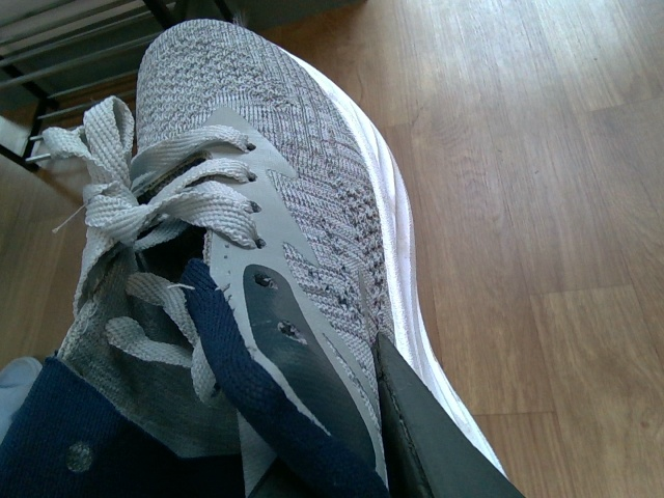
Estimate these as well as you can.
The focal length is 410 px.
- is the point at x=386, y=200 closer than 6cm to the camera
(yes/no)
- no
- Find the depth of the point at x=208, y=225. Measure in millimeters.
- roughly 82mm
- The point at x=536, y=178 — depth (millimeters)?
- roughly 583mm
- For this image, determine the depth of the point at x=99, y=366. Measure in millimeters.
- roughly 88mm
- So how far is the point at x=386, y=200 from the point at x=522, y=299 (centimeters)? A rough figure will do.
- roughly 45cm
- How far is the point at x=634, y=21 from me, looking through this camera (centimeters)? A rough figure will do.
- roughly 64cm
